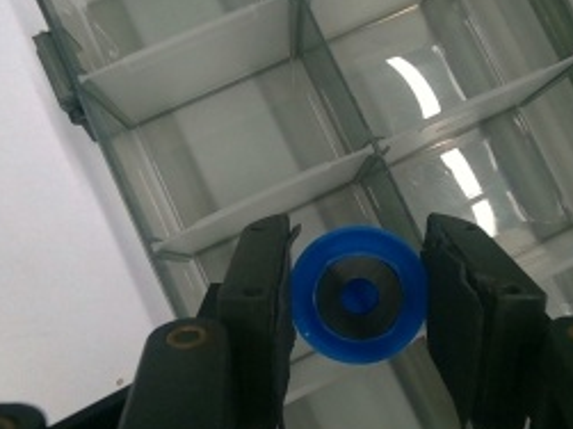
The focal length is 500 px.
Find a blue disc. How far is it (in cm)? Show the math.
Pixel: (359, 274)
Edges: (359, 227), (359, 361)
Size in pixels = 361 - 227 = 134 px
True size ≈ 2.5 cm
Distance = focal length * true size / size in pixels = 500 * 2.5 / 134 = 9.3 cm
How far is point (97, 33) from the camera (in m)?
0.17
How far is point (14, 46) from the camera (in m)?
0.17
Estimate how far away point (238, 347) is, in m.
0.07
